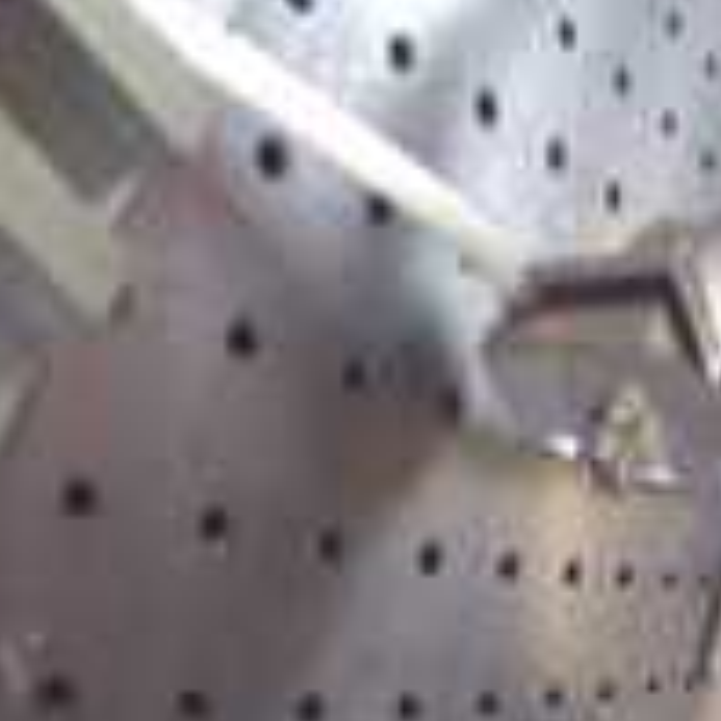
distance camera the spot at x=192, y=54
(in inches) About 4 inches.
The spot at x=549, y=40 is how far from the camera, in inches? About 7 inches.
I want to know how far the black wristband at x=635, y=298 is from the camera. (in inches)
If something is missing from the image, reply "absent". absent
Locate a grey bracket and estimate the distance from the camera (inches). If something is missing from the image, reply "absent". x=25, y=171, 3 inches
